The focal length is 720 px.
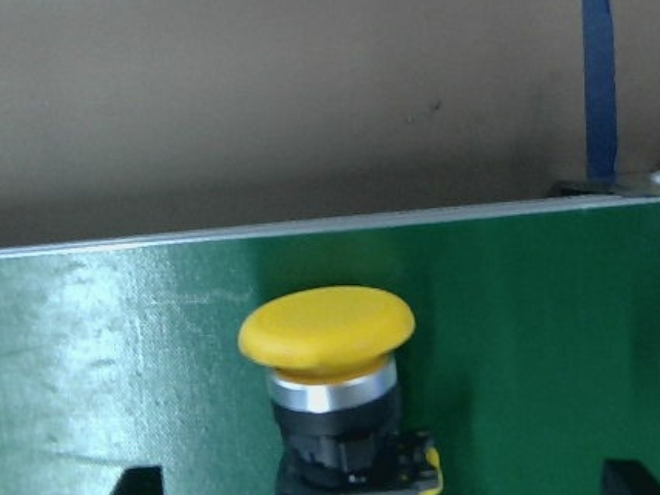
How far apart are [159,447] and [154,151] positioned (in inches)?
4.20

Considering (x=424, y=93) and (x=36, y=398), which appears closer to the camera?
(x=36, y=398)

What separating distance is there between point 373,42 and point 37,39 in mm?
118

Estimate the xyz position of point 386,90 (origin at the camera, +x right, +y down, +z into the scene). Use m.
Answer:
(0.019, -0.054, 0.245)

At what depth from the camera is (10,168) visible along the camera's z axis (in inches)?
10.02

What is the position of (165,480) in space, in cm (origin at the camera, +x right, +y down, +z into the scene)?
(-4.4, 6.2, 19.3)

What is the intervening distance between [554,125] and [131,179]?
148 mm

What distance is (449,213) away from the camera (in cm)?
18.1

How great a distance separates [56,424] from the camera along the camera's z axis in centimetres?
19.3

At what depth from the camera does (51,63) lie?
24.9 cm

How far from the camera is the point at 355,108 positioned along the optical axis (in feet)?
0.808

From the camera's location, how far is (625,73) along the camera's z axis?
0.241 metres

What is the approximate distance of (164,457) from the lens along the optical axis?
0.192 meters

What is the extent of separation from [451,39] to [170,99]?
0.325ft

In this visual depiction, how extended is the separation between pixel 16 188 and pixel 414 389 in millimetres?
161

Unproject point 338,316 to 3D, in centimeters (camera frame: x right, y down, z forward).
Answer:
(0.2, 1.6, 17.1)

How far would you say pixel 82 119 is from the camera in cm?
25.1

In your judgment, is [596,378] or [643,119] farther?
[643,119]

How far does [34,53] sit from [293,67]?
9.2cm

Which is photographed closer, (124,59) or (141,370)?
(141,370)

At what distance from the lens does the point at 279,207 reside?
251 mm
